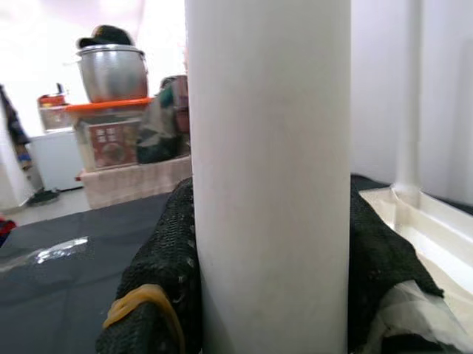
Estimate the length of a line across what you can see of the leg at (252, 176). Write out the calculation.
Physical span ≈ 3.1 cm
Edge pixels: (193, 176), (349, 176)
Apparent span = 349 - 193 = 156 px
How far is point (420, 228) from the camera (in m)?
0.440
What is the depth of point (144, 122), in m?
1.157
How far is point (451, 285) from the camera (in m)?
0.306
